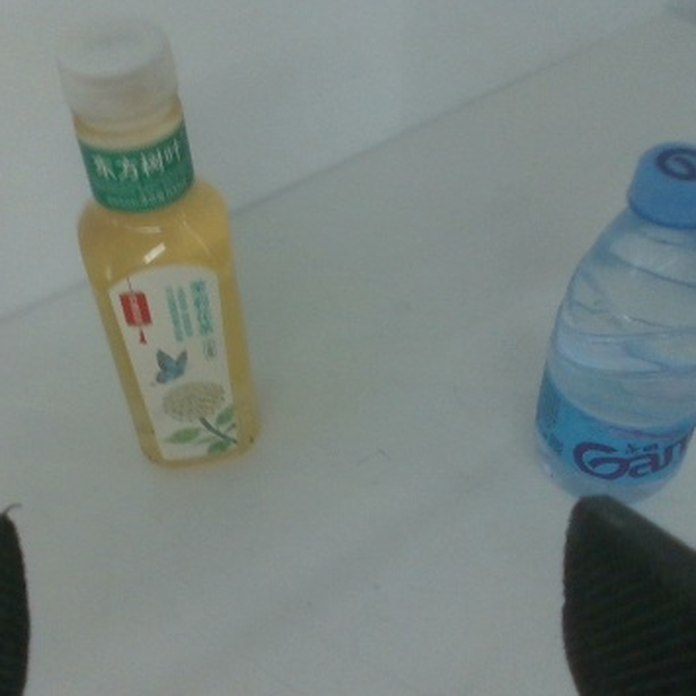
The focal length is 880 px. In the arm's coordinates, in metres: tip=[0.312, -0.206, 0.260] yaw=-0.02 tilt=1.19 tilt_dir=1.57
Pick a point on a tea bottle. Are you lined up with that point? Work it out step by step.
Tea bottle: at (165, 286)
Spot straight below the gripper: below the image
Gap right in the image ≈ -0.048 m
Gap up in the image ≈ 0.199 m
Image right, in the arm's axes = (cos(yaw), sin(yaw)) = (cos(-0.02), sin(-0.02)) = (1.000, -0.020)
Image up, in the arm's axes = (-sin(yaw), cos(yaw)) = (0.020, 1.000)
Move = gap right · image right + gap up · image up = -0.048 · (1.000, -0.020) + 0.199 · (0.020, 1.000) = (-0.044, 0.200) m
Target = tip + move = (0.312, -0.206) + (-0.044, 0.200) = (0.268, -0.006) m
Distance to move = √((-0.044)² + 0.200²) = 0.205 m
Lined up (within 0.02 m)? 0.205 ≥ 0.02, so no
